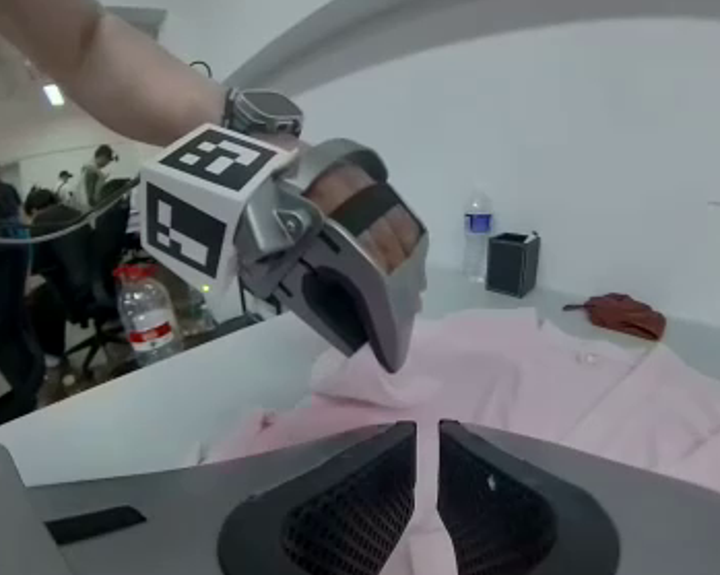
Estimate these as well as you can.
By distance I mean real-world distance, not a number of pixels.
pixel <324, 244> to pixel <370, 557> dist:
149 millimeters
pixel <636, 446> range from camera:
221 millimeters
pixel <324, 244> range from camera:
181 millimeters
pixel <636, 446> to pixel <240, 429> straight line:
423 millimeters
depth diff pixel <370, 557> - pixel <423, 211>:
-736 millimeters
